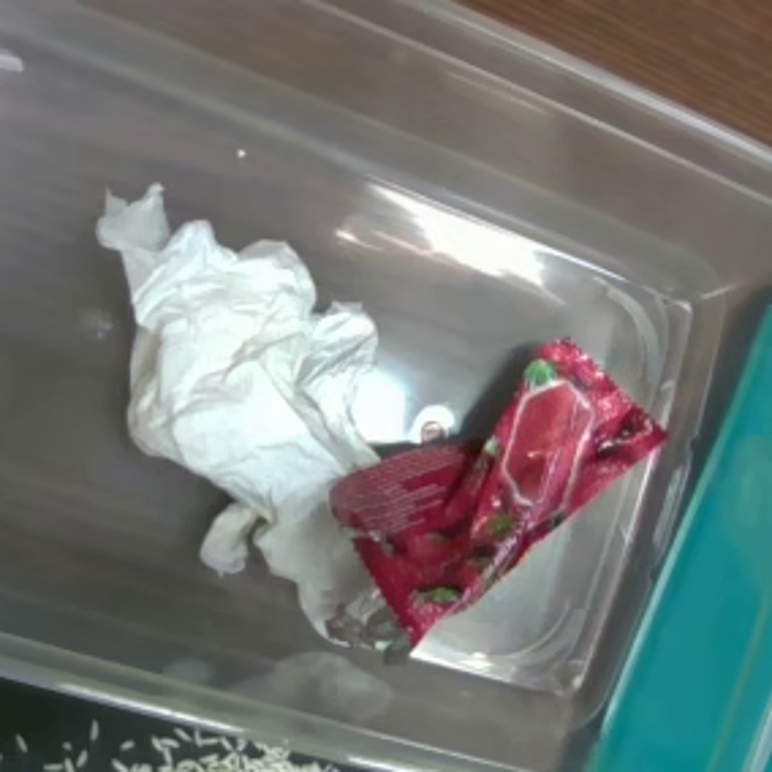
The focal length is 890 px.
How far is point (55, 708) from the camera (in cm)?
30.4
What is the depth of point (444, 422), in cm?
32.9
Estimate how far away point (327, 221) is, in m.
0.318
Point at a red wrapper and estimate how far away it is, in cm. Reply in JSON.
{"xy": [452, 506], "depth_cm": 29.2}
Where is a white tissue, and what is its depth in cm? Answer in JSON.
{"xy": [246, 371], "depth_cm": 26.2}
